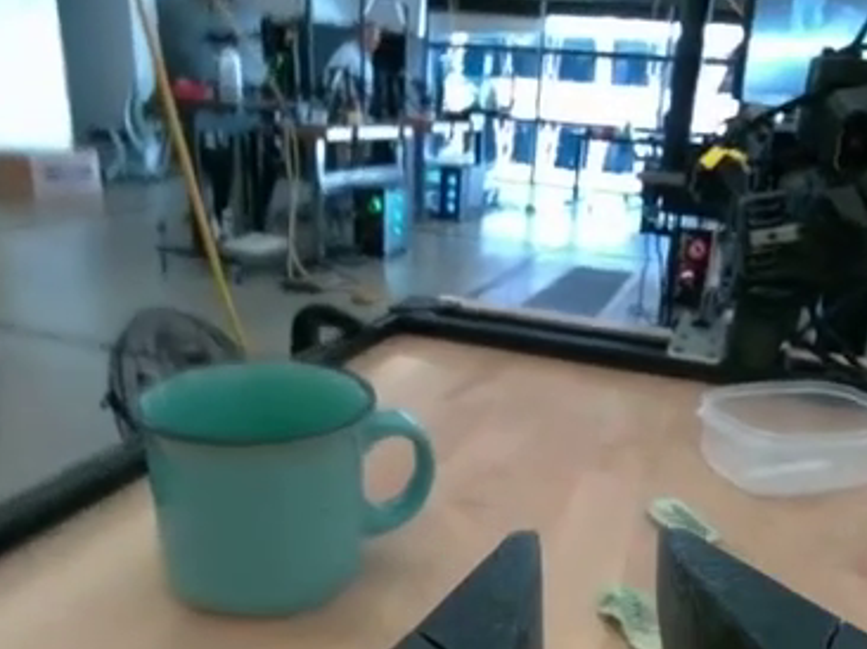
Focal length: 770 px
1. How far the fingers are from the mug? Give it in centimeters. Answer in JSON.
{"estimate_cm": 27.0}
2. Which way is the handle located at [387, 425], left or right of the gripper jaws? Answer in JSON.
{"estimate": "left"}
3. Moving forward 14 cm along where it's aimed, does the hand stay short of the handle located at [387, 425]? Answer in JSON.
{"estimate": true}
